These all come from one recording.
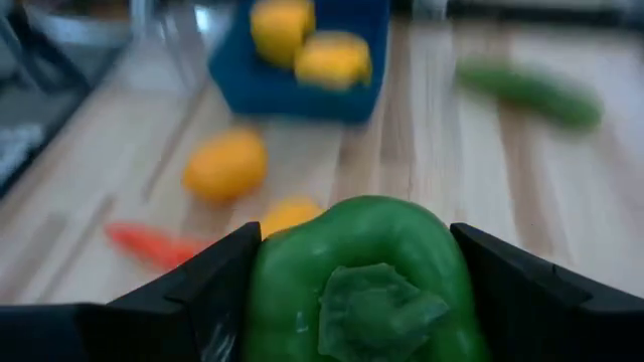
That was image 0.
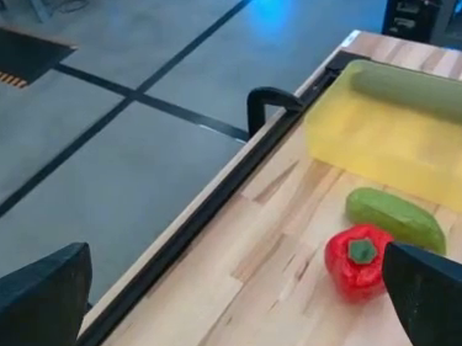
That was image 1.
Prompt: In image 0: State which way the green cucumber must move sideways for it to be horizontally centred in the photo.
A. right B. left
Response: B

